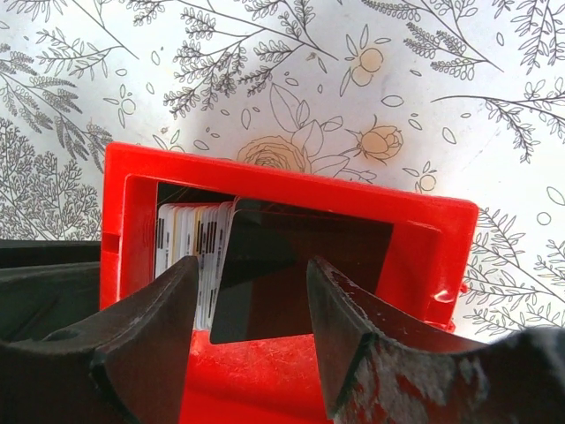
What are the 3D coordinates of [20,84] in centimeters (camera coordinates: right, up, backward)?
(-14.7, 7.2, -20.3)

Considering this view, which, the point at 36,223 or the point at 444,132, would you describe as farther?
the point at 36,223

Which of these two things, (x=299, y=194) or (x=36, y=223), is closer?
(x=299, y=194)

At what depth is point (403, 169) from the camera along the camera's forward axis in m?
0.19

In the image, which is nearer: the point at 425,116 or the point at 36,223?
the point at 425,116

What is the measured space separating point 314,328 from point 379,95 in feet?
0.37

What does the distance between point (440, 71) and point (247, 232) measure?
116 mm

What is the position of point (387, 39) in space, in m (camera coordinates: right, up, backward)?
(0.047, 0.078, -0.177)

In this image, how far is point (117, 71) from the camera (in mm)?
195

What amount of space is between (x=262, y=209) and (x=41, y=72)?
0.16 meters

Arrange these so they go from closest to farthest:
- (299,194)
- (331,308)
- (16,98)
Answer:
(331,308) < (299,194) < (16,98)

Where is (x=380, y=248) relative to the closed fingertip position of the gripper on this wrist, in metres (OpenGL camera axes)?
(0.051, 0.005, -0.006)

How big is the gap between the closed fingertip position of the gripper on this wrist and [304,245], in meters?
0.02

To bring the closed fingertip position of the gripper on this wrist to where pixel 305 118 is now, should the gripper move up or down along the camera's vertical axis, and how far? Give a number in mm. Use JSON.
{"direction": "up", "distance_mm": 66}

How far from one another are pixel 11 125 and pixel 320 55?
17.8 cm

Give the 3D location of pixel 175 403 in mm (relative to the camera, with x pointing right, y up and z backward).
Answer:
(-31, -55, -106)

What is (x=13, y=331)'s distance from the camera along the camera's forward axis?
0.12 metres

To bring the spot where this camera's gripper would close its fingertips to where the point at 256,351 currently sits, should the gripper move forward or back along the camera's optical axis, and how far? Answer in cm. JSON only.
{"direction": "forward", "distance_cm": 7.1}

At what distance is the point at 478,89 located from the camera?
0.582ft

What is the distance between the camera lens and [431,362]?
47mm

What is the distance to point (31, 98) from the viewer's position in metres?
0.20

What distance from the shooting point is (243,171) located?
0.12 m

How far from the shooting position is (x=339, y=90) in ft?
0.60

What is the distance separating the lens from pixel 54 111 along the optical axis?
20.4 cm

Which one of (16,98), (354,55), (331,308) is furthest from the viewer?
(16,98)

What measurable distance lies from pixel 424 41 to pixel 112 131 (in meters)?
0.16
